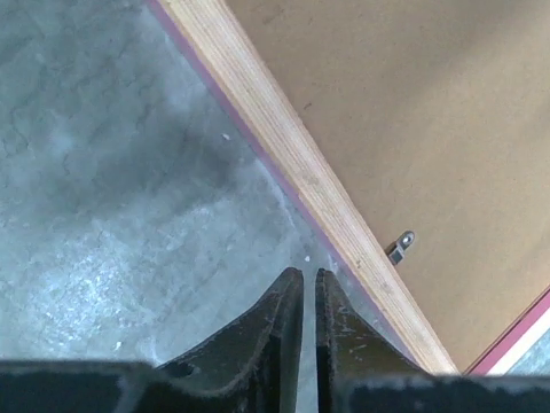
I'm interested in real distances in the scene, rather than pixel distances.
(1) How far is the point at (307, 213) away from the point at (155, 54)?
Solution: About 2.8 in.
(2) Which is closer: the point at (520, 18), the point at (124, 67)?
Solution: The point at (124, 67) is closest.
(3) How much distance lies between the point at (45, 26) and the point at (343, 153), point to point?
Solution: Somewhere around 3.9 in.
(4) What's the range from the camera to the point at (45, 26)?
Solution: 5.5 in, roughly.
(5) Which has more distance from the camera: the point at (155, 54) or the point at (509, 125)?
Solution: I'd go with the point at (509, 125).
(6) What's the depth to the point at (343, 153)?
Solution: Close to 7.1 in.
